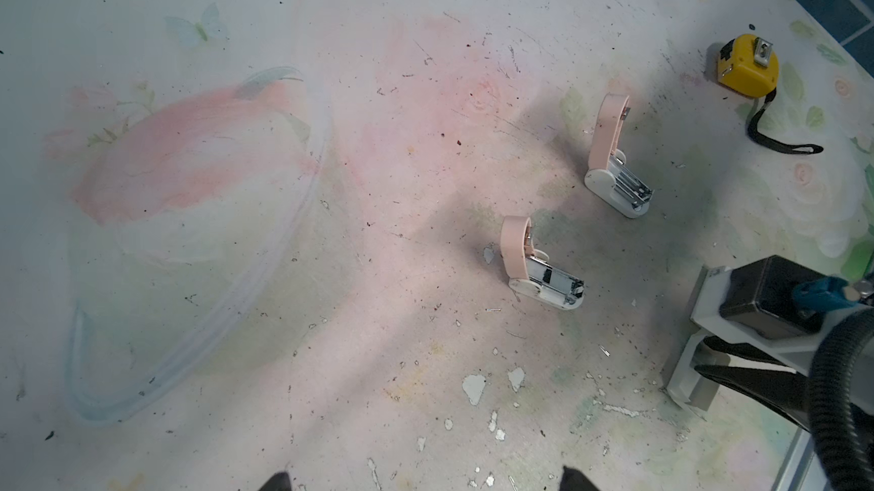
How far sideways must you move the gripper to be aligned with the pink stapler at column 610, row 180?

The lateral move that lines the hand up with the pink stapler at column 610, row 180 is 16.3 cm right.

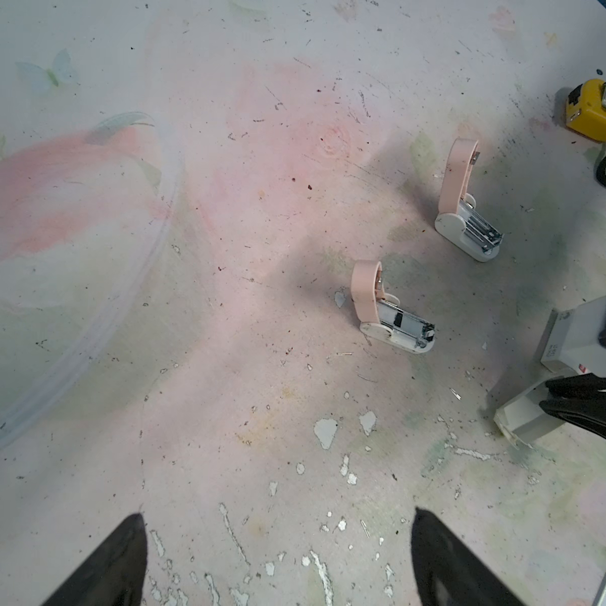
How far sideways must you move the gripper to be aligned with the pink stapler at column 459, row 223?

The lateral move that lines the hand up with the pink stapler at column 459, row 223 is 16.1 cm right.

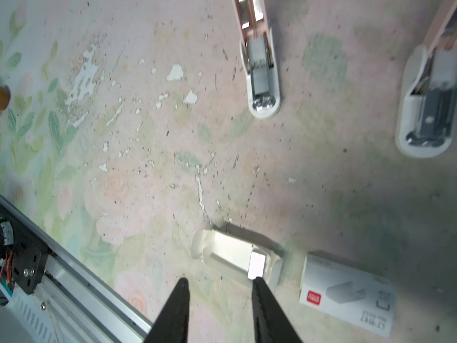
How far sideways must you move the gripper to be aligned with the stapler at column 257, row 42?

The lateral move that lines the hand up with the stapler at column 257, row 42 is 3.6 cm right.

